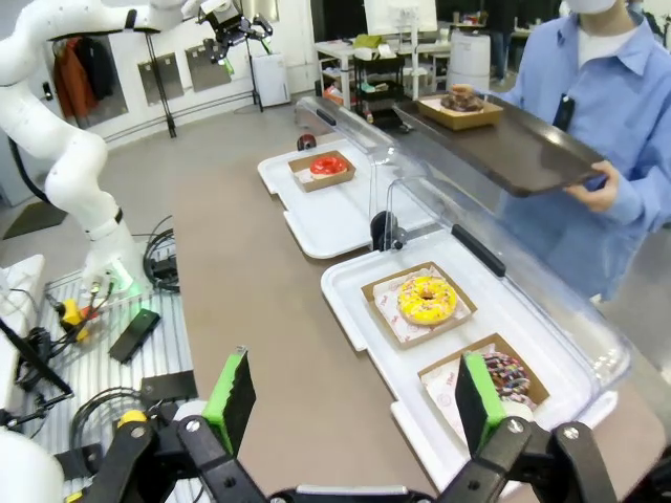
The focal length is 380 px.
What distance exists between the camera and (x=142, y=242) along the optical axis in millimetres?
1061

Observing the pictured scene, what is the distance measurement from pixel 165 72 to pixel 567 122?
4.331m

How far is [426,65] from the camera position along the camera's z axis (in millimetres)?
3433

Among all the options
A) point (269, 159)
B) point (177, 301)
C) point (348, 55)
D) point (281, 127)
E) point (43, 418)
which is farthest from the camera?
point (281, 127)

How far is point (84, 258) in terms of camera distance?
2.289 meters

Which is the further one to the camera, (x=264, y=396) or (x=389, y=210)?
(x=389, y=210)

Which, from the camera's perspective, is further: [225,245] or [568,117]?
[225,245]

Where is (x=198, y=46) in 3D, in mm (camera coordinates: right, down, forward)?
(-1543, -2391, 3624)

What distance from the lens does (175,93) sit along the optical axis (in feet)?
12.706

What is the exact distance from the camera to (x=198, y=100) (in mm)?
4040

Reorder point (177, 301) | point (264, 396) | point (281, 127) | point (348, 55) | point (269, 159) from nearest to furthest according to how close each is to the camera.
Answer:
1. point (264, 396)
2. point (177, 301)
3. point (269, 159)
4. point (348, 55)
5. point (281, 127)

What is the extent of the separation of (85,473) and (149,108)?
4.319 metres

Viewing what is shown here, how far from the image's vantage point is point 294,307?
63.8 centimetres

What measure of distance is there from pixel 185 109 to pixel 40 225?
2.165 meters

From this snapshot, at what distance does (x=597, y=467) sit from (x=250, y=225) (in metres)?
0.804

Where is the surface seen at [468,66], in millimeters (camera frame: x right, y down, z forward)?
(1213, -1766, 3034)

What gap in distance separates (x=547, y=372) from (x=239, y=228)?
0.669 meters

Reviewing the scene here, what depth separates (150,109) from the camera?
151.70 inches

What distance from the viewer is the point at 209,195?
949 millimetres

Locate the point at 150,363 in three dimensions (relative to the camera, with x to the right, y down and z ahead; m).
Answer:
(-0.403, 0.227, 0.739)

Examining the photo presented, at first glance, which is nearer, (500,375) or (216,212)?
(500,375)

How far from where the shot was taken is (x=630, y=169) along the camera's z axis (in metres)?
0.489

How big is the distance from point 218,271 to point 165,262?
1.026ft
